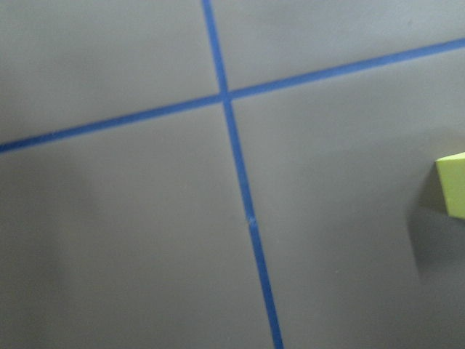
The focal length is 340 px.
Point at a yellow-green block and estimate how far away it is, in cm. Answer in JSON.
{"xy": [451, 166], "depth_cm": 33.0}
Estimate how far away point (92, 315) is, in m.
0.364
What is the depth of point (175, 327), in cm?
36.1
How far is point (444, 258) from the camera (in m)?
0.353
